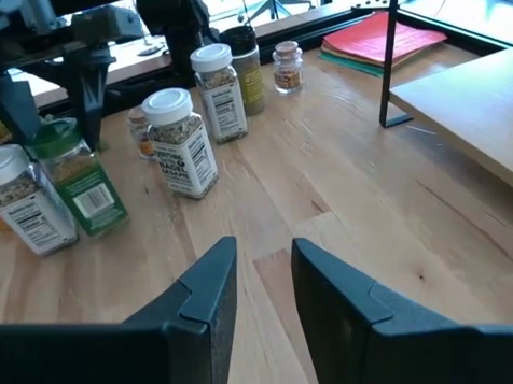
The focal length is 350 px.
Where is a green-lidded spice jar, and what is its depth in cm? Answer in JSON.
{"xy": [57, 146], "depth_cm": 27.4}
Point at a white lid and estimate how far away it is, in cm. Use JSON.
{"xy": [210, 57], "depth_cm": 36.8}
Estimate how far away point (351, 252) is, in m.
0.287
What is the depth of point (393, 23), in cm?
32.7
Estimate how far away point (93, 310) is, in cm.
29.3
